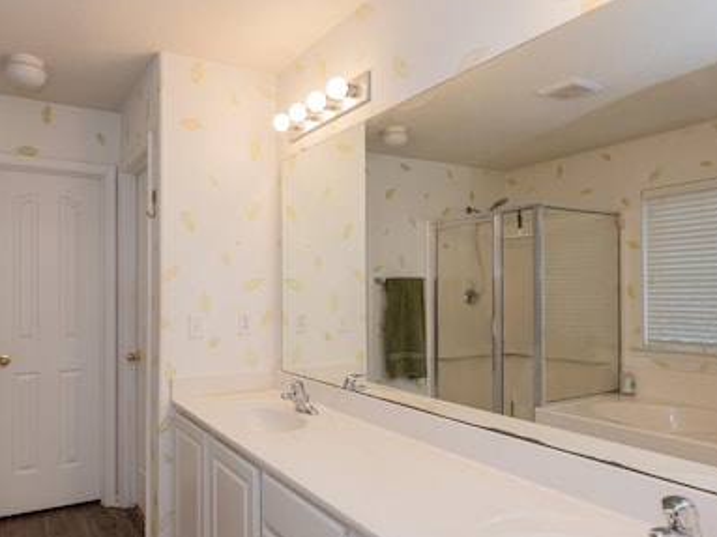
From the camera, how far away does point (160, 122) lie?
222cm

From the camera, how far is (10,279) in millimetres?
2596

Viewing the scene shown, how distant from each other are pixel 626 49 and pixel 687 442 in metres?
0.86

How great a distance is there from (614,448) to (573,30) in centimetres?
98

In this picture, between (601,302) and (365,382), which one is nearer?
(601,302)

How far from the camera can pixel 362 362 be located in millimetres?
2017

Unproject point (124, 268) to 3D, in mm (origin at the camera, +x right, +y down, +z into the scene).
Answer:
(-1390, 0, 2887)

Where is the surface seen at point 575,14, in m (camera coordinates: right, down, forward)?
(0.49, -0.60, 1.37)

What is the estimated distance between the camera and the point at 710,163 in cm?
117

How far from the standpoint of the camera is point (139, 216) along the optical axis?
2910mm

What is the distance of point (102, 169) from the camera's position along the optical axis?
286 centimetres

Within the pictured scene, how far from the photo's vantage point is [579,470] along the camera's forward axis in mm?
1286

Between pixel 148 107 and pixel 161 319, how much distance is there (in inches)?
40.4

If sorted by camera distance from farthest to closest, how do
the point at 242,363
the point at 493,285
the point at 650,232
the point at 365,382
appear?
the point at 242,363
the point at 365,382
the point at 493,285
the point at 650,232

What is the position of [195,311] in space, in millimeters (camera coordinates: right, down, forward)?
(-746, 197, 2263)

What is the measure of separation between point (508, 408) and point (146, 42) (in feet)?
6.56

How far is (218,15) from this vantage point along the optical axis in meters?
2.00

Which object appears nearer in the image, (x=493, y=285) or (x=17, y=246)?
(x=493, y=285)

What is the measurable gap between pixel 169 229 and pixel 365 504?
1510 millimetres

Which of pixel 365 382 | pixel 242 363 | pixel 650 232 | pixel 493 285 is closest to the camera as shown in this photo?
pixel 650 232

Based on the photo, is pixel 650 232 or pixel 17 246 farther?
pixel 17 246

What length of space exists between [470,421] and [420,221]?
2.14 feet

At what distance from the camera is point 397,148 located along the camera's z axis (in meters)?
1.89
